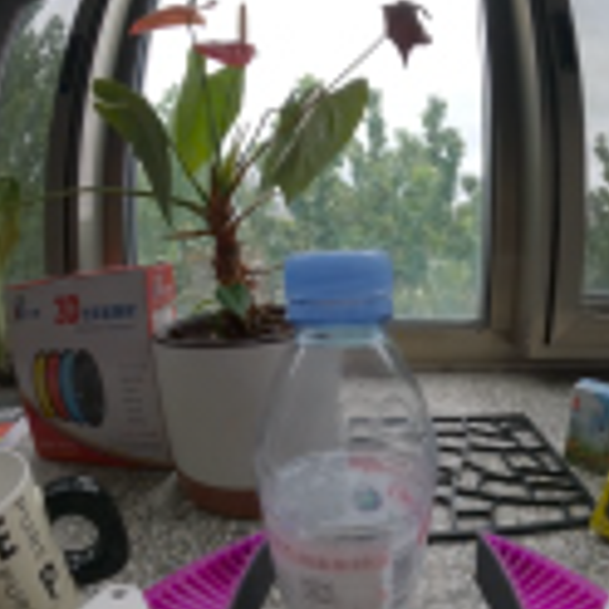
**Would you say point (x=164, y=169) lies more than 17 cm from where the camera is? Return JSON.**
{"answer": true}

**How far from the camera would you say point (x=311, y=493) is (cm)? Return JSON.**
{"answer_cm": 10.9}

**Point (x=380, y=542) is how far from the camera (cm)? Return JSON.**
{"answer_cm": 10.7}

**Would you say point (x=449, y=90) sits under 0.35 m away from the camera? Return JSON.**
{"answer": false}

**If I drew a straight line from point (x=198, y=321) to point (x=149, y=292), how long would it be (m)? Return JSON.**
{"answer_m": 0.057}

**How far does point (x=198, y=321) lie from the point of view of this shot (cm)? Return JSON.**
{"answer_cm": 40.9}

